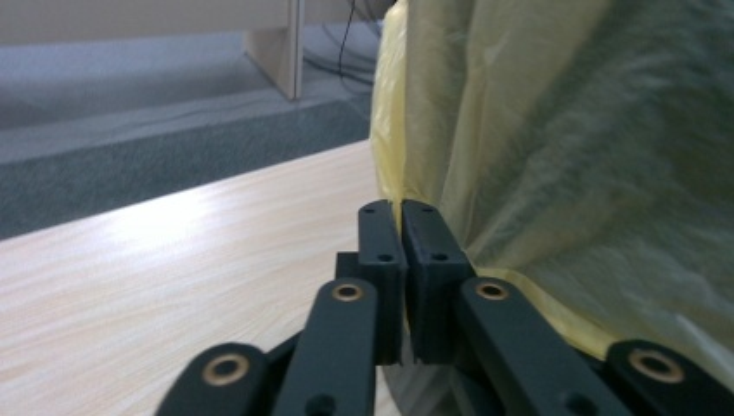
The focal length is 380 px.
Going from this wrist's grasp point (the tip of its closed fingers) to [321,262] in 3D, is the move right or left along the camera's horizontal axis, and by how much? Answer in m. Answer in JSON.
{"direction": "left", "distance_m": 0.047}

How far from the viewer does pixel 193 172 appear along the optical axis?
1.274 metres

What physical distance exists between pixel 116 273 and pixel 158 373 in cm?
8.8

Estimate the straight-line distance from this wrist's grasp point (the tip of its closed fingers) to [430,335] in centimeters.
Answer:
3.9

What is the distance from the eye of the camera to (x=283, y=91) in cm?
174.9

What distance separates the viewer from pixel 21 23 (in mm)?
1060

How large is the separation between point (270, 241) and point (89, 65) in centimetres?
190.7

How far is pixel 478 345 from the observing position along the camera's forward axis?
63 millimetres

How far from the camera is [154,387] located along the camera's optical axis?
0.224 m

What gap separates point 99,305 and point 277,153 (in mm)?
1206

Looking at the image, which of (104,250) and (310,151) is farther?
(310,151)

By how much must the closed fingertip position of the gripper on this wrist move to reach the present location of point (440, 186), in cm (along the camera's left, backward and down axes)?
(-1.8, -2.5, -1.6)

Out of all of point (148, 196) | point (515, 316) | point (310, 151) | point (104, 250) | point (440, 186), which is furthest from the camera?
point (310, 151)

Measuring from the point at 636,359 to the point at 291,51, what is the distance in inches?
66.48

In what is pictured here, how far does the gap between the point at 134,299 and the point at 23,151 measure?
1379mm

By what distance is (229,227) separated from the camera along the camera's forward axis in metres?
0.320

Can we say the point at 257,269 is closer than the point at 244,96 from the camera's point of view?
Yes

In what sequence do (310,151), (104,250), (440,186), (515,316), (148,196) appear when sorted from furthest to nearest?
1. (310,151)
2. (148,196)
3. (104,250)
4. (440,186)
5. (515,316)

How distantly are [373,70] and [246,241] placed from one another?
1.882 m

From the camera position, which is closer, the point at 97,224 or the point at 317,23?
the point at 97,224

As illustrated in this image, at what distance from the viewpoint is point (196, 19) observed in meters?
1.295

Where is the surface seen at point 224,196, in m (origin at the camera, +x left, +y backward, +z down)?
(0.131, -0.345, -0.011)

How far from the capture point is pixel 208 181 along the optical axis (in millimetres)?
1254

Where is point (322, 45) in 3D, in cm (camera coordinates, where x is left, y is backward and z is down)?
(24.3, -208.0, -90.2)

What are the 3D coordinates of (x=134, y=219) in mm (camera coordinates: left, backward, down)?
(193, -310, 9)

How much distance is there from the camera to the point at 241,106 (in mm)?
1615

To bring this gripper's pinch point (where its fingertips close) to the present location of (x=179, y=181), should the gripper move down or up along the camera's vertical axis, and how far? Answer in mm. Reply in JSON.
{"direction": "up", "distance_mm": 98}
